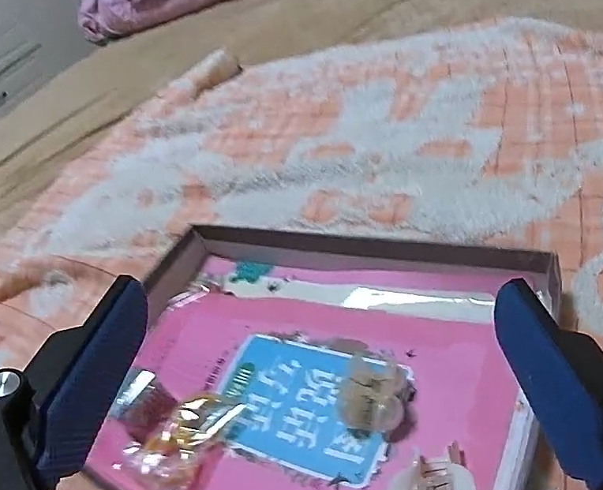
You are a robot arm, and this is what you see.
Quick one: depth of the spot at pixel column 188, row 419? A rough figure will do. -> 309 millimeters
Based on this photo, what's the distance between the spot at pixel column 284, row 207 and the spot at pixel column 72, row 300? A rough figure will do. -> 239 millimeters
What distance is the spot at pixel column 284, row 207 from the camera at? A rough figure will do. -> 462 millimeters
